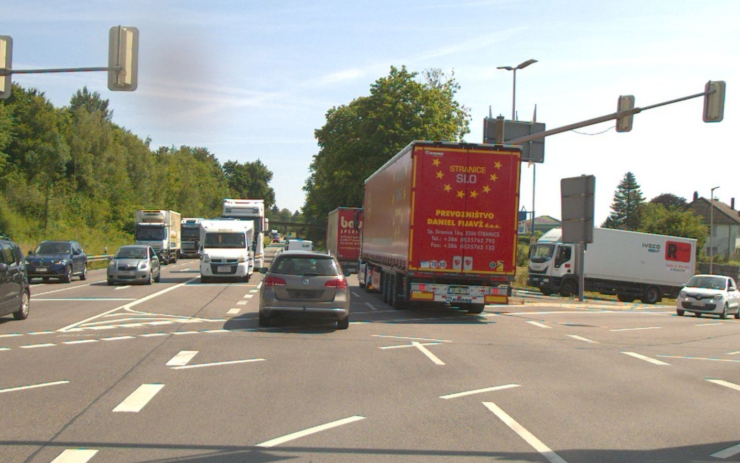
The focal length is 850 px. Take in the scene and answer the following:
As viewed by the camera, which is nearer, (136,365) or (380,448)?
(380,448)

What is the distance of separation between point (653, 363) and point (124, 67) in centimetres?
1207

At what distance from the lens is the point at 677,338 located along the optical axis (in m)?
18.0

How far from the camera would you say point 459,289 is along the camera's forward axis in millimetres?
19903

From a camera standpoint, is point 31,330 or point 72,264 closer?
point 31,330

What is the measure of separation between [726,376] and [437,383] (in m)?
4.47

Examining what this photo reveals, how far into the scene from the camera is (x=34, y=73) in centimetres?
1808

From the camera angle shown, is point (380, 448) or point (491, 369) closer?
point (380, 448)

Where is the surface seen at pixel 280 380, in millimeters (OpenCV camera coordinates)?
(-1035, 1647, 9742)

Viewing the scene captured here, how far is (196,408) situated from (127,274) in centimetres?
2570

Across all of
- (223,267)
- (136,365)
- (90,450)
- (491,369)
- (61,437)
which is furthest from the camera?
(223,267)

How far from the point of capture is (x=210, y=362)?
36.5 feet

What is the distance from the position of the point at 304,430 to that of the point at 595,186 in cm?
3131

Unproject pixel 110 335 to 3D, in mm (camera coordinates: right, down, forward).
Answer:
(-4319, 1649, 13843)

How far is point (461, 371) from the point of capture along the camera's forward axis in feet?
35.9

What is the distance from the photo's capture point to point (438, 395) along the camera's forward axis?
9140 millimetres

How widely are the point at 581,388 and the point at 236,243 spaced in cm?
2737

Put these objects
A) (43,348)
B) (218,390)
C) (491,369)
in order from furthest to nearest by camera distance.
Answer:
(43,348)
(491,369)
(218,390)

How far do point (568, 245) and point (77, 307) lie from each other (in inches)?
1190

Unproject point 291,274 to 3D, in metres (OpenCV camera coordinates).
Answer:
(-1.44, 0.75, 15.32)

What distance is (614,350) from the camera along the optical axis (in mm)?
14645

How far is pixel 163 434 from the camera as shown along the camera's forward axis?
6860mm

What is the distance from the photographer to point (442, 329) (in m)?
17.0
